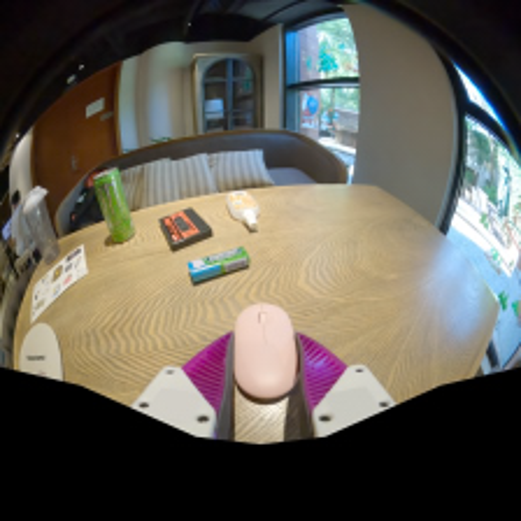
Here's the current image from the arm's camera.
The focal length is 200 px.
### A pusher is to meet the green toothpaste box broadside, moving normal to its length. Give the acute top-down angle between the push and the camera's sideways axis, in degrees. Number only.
63

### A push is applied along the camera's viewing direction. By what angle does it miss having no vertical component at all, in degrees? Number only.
40

